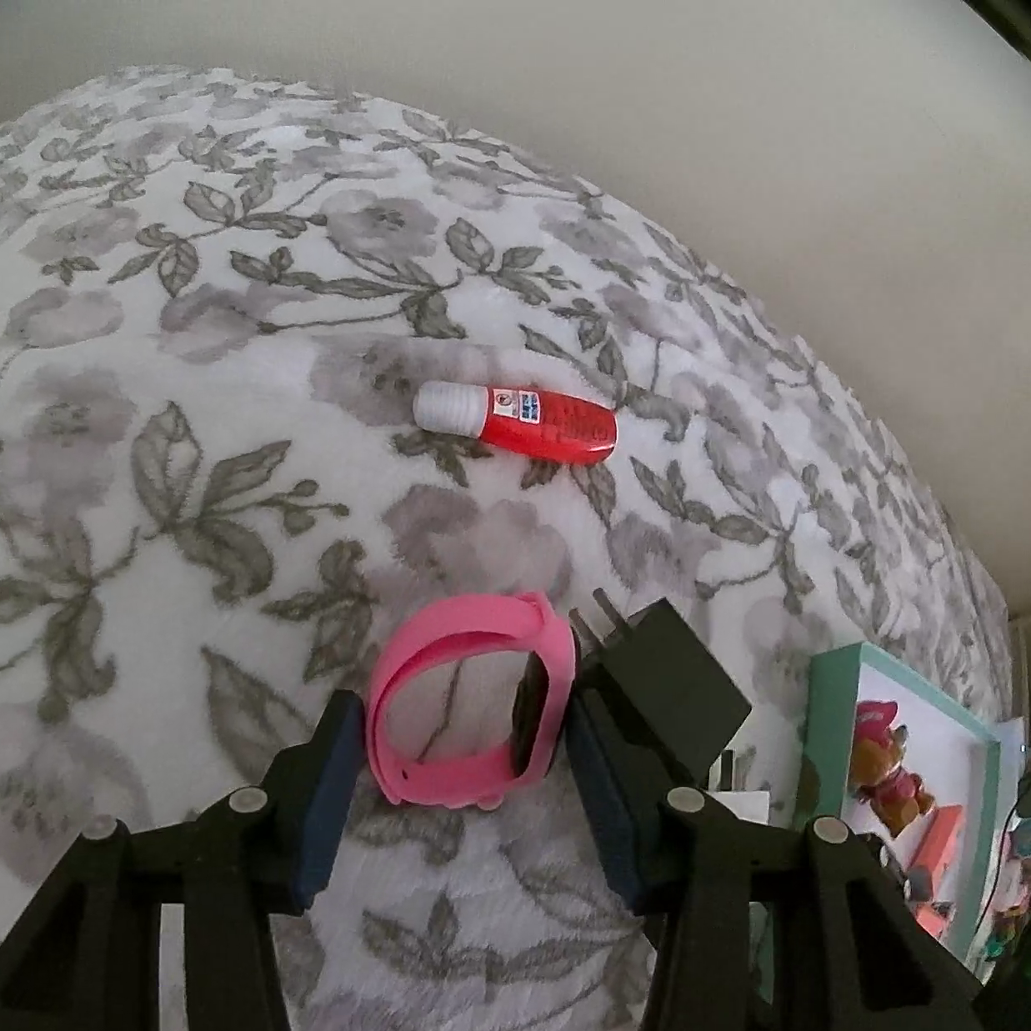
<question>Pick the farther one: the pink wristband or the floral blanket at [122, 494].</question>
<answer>floral blanket</answer>
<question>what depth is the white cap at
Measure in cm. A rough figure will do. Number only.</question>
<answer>17</answer>
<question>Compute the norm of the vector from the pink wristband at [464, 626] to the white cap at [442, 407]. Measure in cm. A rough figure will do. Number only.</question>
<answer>9</answer>
